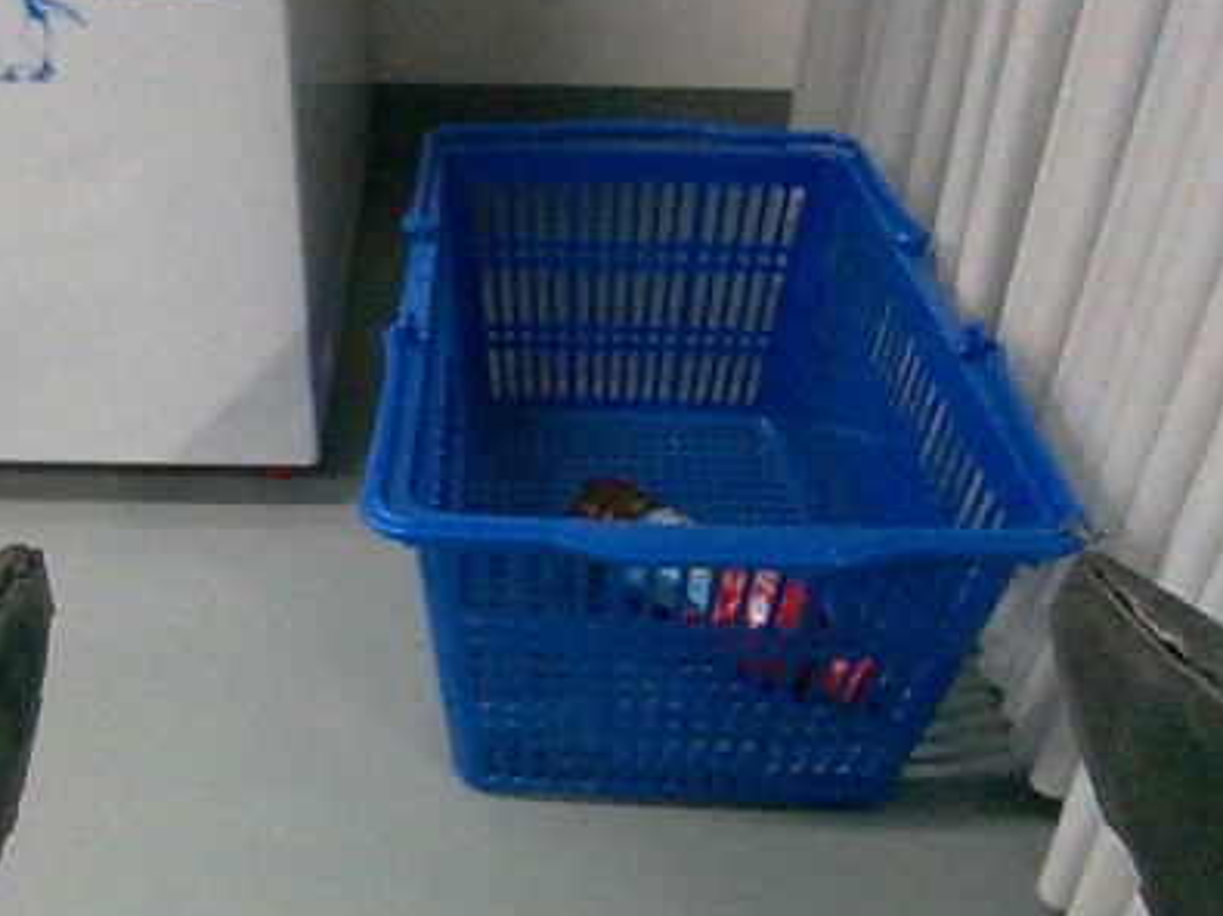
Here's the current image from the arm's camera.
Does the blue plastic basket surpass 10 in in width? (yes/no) Yes
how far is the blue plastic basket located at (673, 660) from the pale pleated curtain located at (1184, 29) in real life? 15.4 in
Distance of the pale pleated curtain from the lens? 21.0 in
